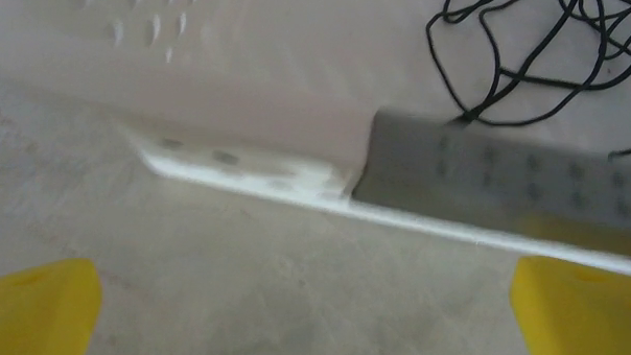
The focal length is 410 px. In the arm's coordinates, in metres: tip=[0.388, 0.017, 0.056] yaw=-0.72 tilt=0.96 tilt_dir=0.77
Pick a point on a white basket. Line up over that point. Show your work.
White basket: pixel (240, 14)
Where the gripper would land: (290, 297)
Gap right in the image: about -0.022 m
Gap up in the image: about 0.102 m
Image right, in the arm's axes = (cos(yaw), sin(yaw)) = (cos(-0.72), sin(-0.72)) = (0.752, -0.659)
Image up, in the arm's axes = (-sin(yaw), cos(yaw)) = (0.659, 0.752)
Move = gap right * image right + gap up * image up = -0.022 * (0.752, -0.659) + 0.102 * (0.659, 0.752) = (0.051, 0.091) m
New position = tip + move = (0.388, 0.017) + (0.051, 0.091) = (0.439, 0.108) m
Distance to move = sqrt(0.051^2 + 0.091^2) = 0.104 m
Already lined up (within 0.02 m)? 0.104 >= 0.02, so no
